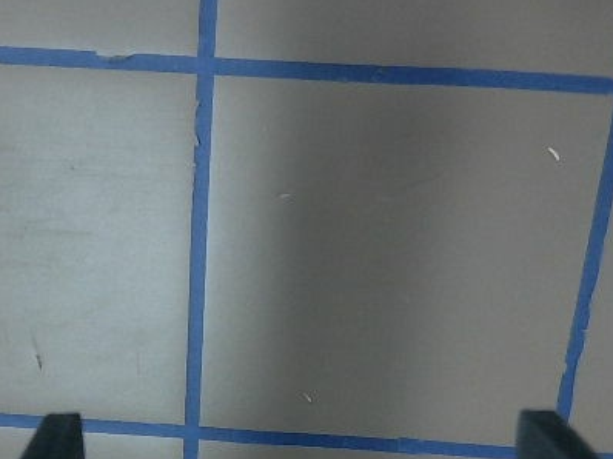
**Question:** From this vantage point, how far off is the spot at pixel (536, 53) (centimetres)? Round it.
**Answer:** 42

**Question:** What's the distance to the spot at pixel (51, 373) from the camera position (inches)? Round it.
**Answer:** 18

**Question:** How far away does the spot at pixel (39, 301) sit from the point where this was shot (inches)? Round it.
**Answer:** 18

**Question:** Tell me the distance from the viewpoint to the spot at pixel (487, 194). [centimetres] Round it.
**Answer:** 44

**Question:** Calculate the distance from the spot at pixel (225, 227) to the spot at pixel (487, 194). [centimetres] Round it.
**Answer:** 16

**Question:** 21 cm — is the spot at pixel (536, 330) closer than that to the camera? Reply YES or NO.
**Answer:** NO.

